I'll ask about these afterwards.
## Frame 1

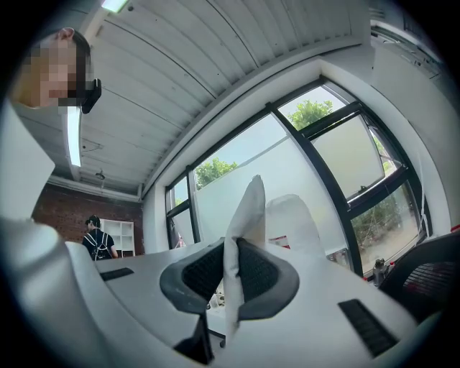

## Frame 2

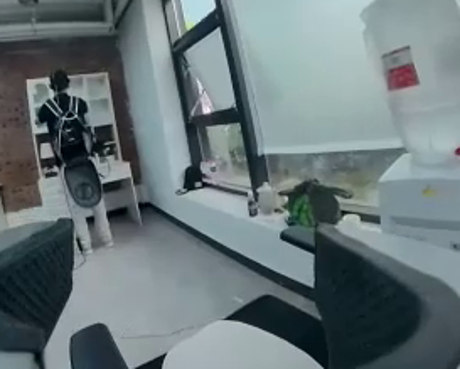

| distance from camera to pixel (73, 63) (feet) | 8.6 |
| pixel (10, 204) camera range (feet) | 8.1 |
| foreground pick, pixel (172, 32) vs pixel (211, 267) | pixel (211, 267) |
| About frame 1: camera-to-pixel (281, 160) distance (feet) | 3.6 |
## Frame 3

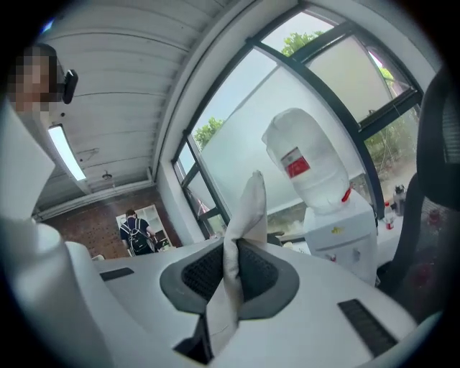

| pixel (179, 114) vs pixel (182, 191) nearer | pixel (179, 114) |
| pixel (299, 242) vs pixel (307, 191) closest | pixel (307, 191) |
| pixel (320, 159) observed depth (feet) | 1.1 |
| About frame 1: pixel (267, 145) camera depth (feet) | 4.1 |
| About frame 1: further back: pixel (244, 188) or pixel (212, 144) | pixel (212, 144) |
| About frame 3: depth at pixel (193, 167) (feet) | 6.3 |
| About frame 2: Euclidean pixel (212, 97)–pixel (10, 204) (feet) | 8.9 |
